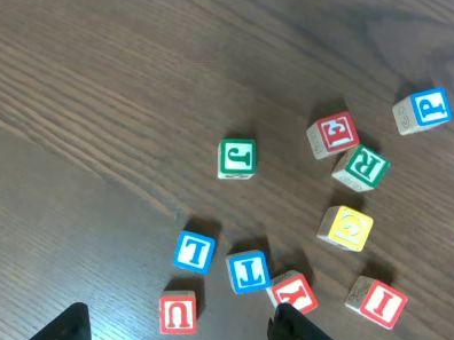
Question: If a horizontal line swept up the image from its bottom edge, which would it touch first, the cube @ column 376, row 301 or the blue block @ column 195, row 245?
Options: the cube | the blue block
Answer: the cube

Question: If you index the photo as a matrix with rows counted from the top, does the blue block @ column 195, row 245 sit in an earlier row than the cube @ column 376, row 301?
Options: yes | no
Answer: yes

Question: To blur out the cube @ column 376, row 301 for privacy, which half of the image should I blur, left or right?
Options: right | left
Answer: right

